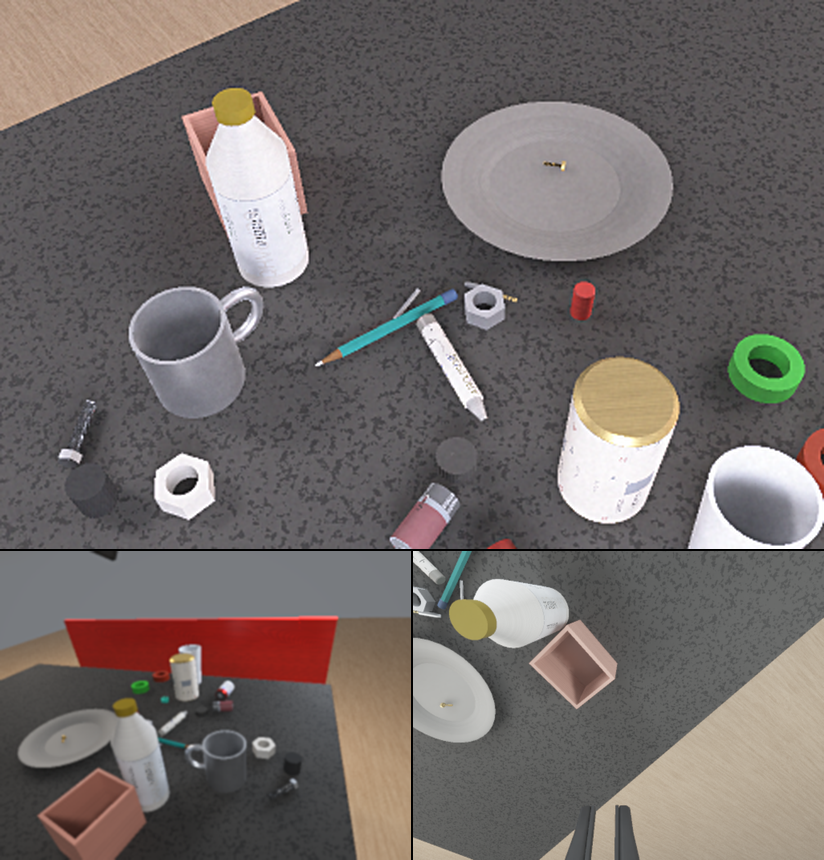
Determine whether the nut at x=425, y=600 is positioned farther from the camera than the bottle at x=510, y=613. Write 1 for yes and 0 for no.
1

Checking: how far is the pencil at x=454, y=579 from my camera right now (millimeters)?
around 302mm

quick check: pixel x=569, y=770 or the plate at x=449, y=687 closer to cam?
the plate at x=449, y=687

